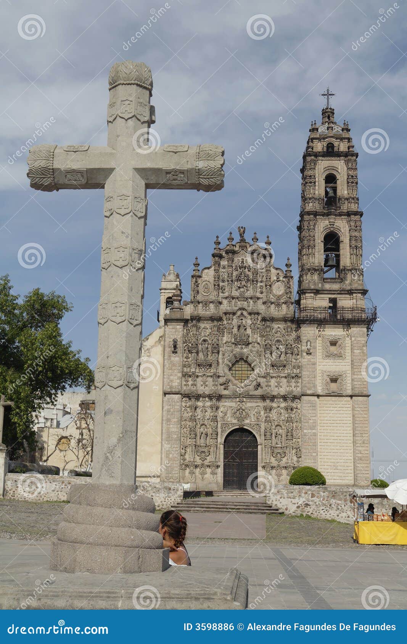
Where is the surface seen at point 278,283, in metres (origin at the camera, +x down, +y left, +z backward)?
(-2.18, -4.24, -33.69)

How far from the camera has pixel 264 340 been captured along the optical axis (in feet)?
107

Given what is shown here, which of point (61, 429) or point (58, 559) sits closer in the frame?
point (58, 559)

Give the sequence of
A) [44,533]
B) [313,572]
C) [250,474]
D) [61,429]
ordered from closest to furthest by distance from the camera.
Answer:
[313,572]
[44,533]
[250,474]
[61,429]

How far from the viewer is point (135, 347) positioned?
22.1 ft

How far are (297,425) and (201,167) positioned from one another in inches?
1033

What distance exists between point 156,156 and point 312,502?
18058 mm

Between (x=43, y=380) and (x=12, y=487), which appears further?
(x=43, y=380)

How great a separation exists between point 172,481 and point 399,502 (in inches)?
710

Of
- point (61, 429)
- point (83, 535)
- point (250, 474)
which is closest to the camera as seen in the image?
point (83, 535)

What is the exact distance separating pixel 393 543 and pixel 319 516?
700 centimetres

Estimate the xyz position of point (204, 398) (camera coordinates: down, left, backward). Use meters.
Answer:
(4.13, -0.04, -32.25)

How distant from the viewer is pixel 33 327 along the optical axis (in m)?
28.4

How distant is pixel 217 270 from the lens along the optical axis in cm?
3384

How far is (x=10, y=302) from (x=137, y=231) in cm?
2209

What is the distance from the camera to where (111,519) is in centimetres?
576

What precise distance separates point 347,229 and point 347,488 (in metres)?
16.7

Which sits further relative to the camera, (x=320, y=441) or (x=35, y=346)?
(x=320, y=441)

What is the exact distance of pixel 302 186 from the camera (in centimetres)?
3550

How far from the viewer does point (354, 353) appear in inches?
1266

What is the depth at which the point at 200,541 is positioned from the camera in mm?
14250

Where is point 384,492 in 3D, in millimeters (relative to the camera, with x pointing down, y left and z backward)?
(4889, -5178, -17078)

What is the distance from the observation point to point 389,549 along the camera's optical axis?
14.2 meters
